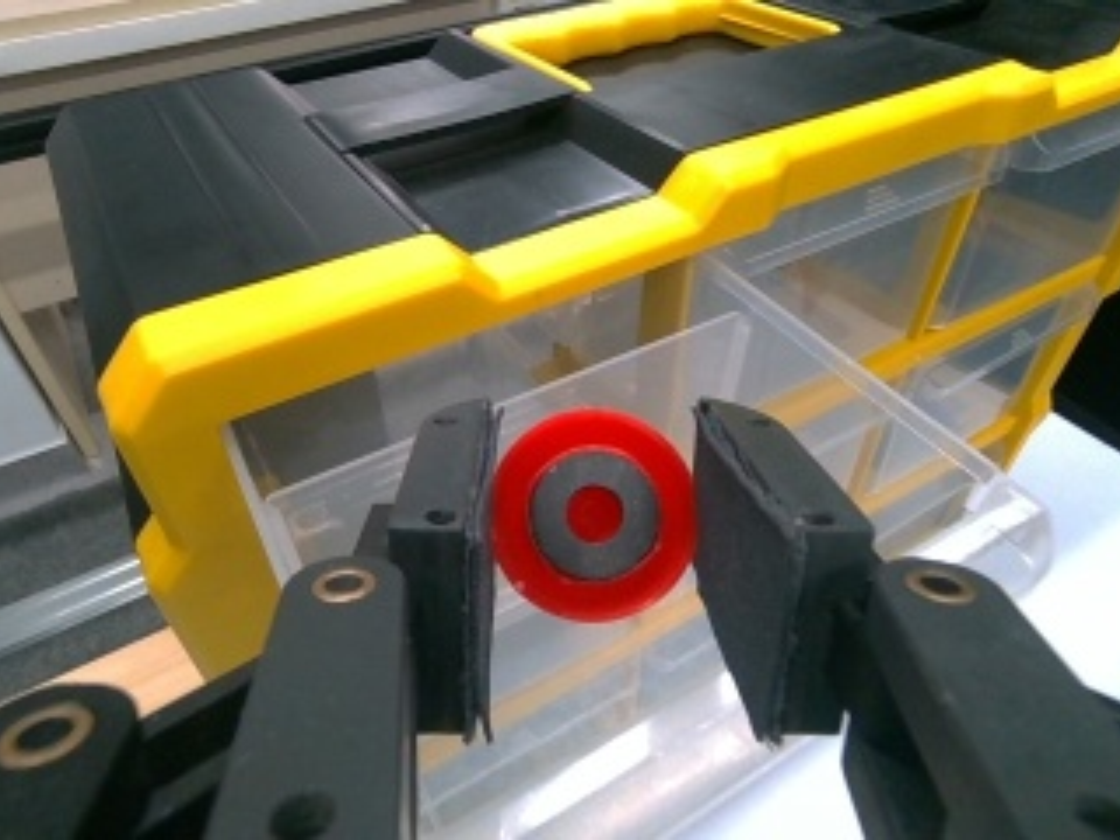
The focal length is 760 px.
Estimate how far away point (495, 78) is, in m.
0.229
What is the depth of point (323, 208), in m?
0.168
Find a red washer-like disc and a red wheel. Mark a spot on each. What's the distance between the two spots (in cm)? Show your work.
Red washer-like disc: pixel (589, 428), depth ~ 9.2 cm
Red wheel: pixel (593, 498), depth ~ 9.0 cm
Offset across the image ~ 0.8 cm
Depth offset = 9.2 - 9.0 = 0.2 cm
Straight-line distance = sqrt(offset across the image**2 + depth offset**2) = sqrt(0.8**2 + 0.2**2) = 0.8 cm
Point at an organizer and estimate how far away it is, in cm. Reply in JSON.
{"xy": [407, 222], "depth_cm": 16.4}
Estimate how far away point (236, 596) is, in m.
0.166
